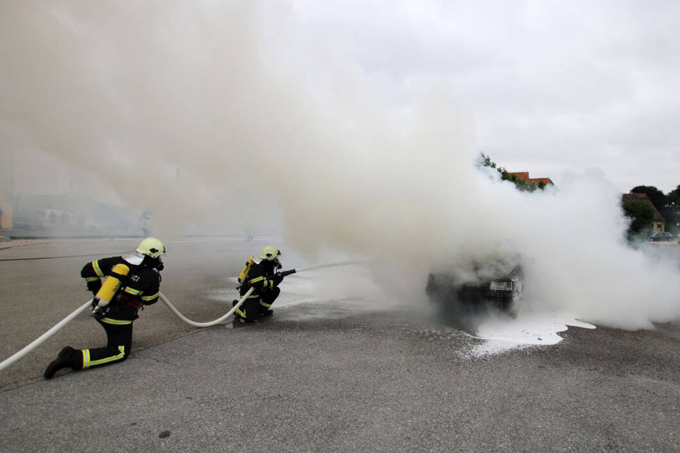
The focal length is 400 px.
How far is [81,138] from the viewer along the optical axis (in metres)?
7.21

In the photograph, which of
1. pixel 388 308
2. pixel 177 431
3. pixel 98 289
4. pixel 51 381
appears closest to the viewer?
pixel 177 431

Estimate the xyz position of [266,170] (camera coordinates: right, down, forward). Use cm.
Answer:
(-137, -103, 740)

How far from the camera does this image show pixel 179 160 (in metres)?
7.84

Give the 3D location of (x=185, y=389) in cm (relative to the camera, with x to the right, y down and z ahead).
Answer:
(-132, 140, 342)

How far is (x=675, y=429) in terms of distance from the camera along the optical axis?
282 centimetres

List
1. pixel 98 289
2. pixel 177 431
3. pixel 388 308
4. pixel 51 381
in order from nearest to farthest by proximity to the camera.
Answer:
1. pixel 177 431
2. pixel 51 381
3. pixel 98 289
4. pixel 388 308

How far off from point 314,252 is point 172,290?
3060mm

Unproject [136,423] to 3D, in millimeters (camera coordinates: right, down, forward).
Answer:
(-1447, 1404, 2842)

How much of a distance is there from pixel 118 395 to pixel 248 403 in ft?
3.64

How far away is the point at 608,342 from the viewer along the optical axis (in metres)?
4.88

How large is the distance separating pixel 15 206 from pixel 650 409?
2026cm

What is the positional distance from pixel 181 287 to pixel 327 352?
17.3 feet

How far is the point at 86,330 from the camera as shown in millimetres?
5156

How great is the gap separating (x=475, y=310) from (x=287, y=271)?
3013mm

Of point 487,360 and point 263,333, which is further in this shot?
point 263,333

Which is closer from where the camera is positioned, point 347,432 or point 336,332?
point 347,432

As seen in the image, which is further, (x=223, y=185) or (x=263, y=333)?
(x=223, y=185)

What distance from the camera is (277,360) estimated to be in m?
4.18

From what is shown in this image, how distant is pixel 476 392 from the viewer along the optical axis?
11.1ft

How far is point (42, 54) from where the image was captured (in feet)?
20.3

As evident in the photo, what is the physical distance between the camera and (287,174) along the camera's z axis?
24.0 ft

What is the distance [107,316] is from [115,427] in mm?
1593
